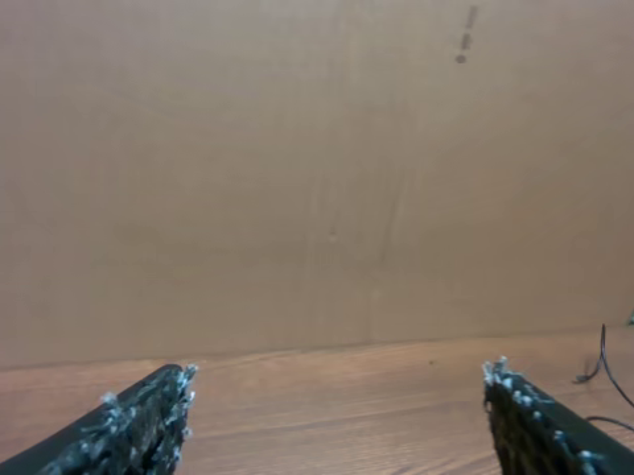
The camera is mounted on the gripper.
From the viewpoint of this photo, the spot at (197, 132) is 58 cm away.
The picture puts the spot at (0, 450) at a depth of 55 cm.
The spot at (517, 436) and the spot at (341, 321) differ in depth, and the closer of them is the spot at (517, 436).
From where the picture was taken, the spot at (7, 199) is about 57 cm away.
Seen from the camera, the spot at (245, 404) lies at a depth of 65 cm.
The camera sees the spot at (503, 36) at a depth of 61 cm.
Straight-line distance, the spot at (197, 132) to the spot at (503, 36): 46 cm.
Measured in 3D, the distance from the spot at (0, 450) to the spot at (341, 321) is 50 cm.
